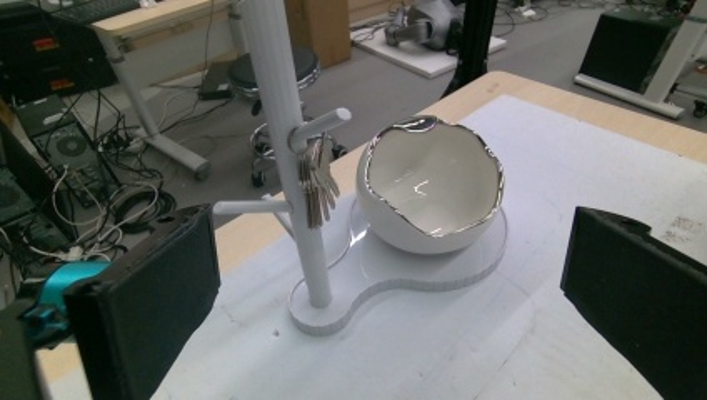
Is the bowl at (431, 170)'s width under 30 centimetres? yes
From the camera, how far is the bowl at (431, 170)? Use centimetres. Estimated at 38.7 centimetres.
